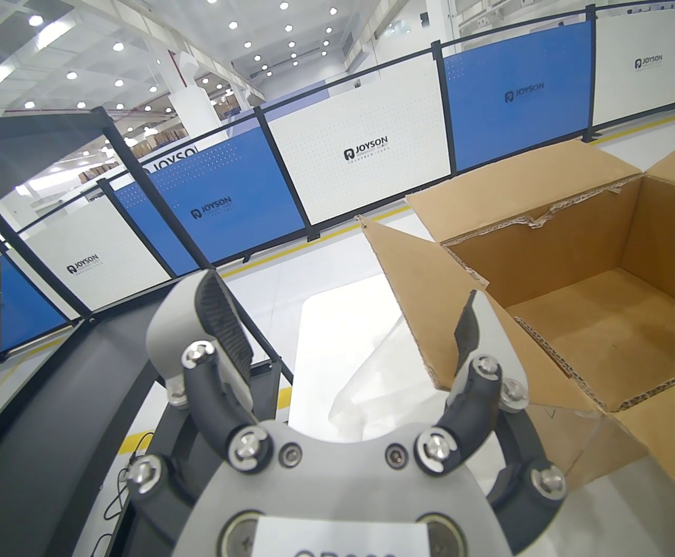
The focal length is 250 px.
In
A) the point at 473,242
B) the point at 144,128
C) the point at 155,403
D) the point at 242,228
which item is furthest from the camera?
the point at 144,128

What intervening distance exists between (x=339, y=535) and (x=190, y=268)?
2852mm

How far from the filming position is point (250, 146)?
2.049 meters

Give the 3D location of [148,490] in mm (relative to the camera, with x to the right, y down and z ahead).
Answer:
(-52, 55, 61)

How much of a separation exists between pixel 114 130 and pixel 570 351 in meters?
0.797

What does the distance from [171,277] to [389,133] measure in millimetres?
2446

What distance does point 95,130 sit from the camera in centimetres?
40.0

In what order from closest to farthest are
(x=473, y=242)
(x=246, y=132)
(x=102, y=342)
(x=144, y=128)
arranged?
1. (x=473, y=242)
2. (x=102, y=342)
3. (x=246, y=132)
4. (x=144, y=128)

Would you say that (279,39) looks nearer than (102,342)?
No

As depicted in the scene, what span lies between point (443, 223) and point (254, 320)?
1633mm

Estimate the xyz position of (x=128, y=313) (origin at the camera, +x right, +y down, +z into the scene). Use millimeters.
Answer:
(-519, 82, 581)

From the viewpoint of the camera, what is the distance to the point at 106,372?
1.318 feet

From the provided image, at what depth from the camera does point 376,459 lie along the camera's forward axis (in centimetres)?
6.0

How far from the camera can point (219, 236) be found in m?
2.405

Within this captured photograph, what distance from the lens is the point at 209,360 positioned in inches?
3.20

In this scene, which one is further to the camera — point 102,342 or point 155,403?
point 155,403

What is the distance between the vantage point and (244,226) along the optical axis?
94.21 inches

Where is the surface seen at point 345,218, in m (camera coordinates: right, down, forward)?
(0.009, -0.599, 2.484)

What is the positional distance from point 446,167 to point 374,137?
0.751m

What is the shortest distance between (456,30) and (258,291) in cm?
448.3

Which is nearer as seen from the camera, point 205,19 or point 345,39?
point 205,19

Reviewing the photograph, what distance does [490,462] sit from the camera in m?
0.255

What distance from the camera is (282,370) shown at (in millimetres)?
785
